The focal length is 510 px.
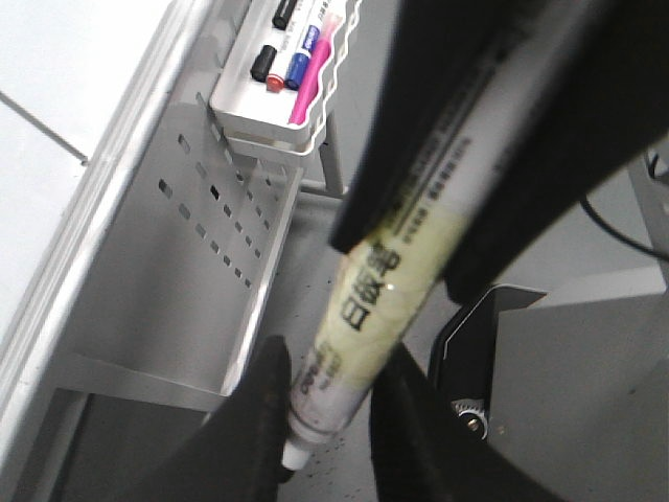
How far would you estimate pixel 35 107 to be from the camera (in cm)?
23.2

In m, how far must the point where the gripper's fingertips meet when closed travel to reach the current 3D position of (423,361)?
0.94

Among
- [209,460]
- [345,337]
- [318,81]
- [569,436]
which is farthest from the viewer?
[569,436]

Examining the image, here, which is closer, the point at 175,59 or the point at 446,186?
the point at 446,186

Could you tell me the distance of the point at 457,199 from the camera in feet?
0.27

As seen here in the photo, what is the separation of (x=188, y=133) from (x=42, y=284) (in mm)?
209

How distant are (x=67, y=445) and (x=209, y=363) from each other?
22.8cm

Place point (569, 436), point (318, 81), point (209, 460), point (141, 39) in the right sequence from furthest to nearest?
point (569, 436) > point (318, 81) > point (141, 39) > point (209, 460)

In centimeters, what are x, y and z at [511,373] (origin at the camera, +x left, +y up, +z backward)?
(-26.3, -21.4, -77.3)

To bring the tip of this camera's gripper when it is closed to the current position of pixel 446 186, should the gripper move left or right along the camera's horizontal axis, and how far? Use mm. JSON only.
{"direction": "right", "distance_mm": 18}

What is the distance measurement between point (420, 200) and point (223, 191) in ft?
1.42

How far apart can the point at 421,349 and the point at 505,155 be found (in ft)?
3.24

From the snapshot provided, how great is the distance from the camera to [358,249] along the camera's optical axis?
92 millimetres

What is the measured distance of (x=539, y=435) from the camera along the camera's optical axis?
656mm

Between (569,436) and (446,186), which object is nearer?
(446,186)

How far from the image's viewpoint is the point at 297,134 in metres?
0.43

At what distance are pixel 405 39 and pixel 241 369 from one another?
587 millimetres

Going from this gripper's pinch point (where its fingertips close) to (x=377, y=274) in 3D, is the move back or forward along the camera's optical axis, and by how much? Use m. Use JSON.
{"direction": "back", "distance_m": 0.025}

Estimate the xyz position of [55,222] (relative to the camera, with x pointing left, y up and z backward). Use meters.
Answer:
(0.124, 0.004, -0.231)

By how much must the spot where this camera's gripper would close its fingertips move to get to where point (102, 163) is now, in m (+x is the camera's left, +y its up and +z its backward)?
(0.109, 0.064, -0.128)

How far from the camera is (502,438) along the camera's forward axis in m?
0.75

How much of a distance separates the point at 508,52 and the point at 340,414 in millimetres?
74

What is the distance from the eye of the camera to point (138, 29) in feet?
0.87

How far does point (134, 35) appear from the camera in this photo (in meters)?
0.26

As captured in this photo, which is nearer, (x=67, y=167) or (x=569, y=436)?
(x=67, y=167)

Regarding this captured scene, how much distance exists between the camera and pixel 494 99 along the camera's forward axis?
74 millimetres

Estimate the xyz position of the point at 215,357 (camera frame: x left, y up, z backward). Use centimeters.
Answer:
(12.9, -13.7, -56.0)
